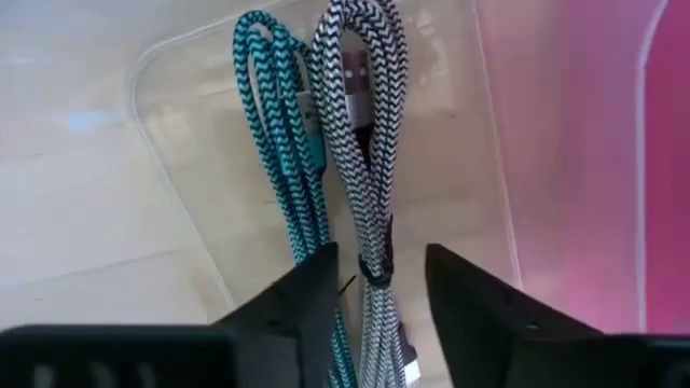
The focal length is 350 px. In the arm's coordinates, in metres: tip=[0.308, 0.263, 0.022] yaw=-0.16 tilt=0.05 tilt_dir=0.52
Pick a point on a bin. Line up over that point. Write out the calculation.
Bin: at (174, 141)
Going straight down, the gripper lands at: (379, 255)
Error right in the image ≈ -0.069 m
Error up in the image ≈ 0.033 m
Image right, in the arm's axes = (cos(yaw), sin(yaw)) = (cos(-0.16), sin(-0.16)) = (0.987, -0.159)
Image up, in the arm's axes = (-sin(yaw), cos(yaw)) = (0.159, 0.987)
Move = error right × image right + error up × image up = -0.069 × (0.987, -0.159) + 0.033 × (0.159, 0.987) = (-0.063, 0.044) m
New position = tip + move = (0.308, 0.263) + (-0.063, 0.044) = (0.245, 0.307) m
Length of the move = √((-0.063)² + 0.044²) = 0.077 m
Lined up already (within 0.02 m)? 0.077 ≥ 0.02, so no
